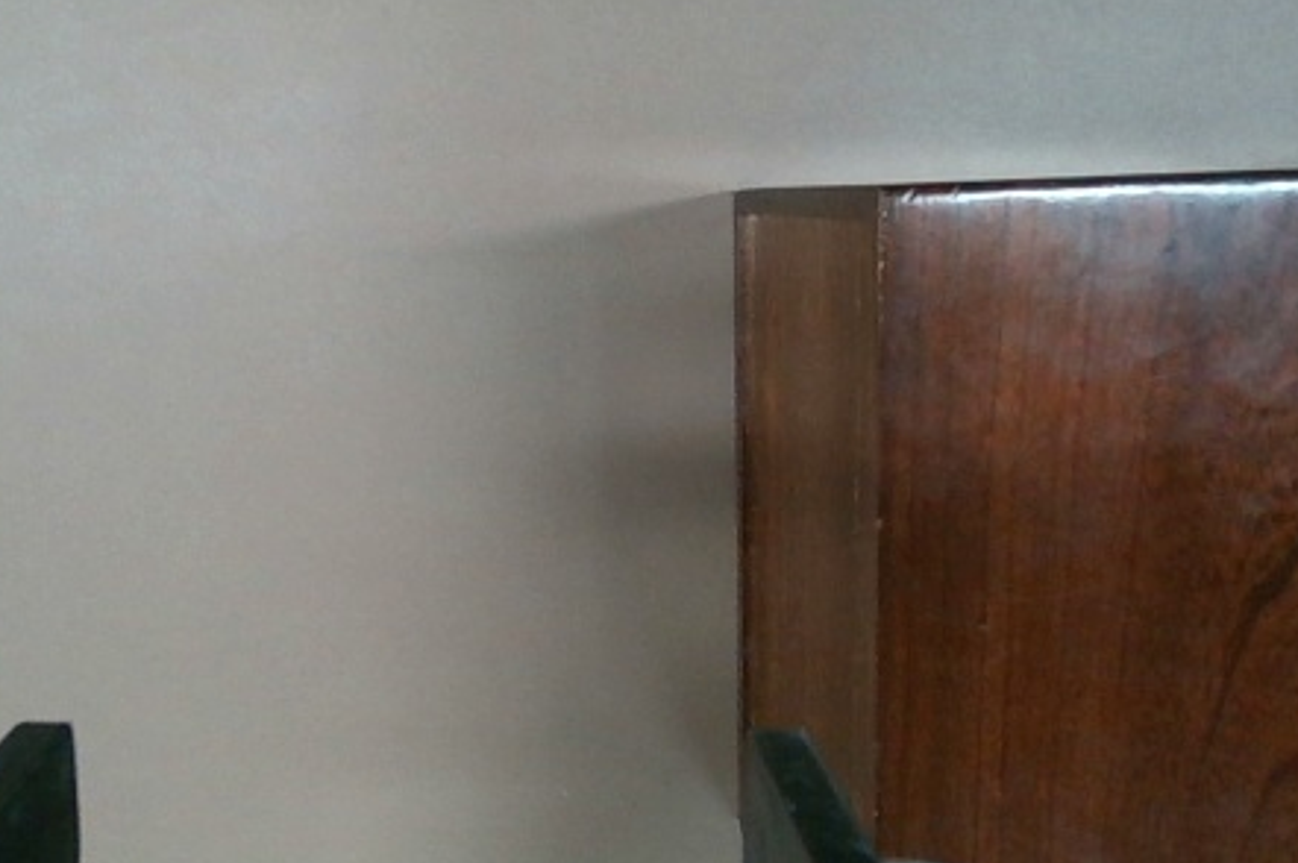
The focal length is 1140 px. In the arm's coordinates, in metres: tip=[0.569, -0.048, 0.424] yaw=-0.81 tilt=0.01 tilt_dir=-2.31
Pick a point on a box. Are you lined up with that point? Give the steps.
Box: at (1093, 523)
Spot straight below the gripper: (462, 396)
Gap right in the image ≈ 0.218 m
Gap up in the image ≈ -0.021 m
Image right, in the arm's axes = (cos(yaw), sin(yaw)) = (cos(-0.81), sin(-0.81)) = (0.689, -0.724)
Image up, in the arm's axes = (-sin(yaw), cos(yaw)) = (0.724, 0.689)
Move = gap right × image right + gap up × image up = 0.218 × (0.689, -0.724) + (-0.021) × (0.724, 0.689) = (0.135, -0.172) m
Target = tip + move = (0.569, -0.048) + (0.135, -0.172) = (0.704, -0.220) m
Length of the move = √(0.135² + (-0.172)²) = 0.219 m
Lined up (within 0.02 m)? 0.219 ≥ 0.02, so no
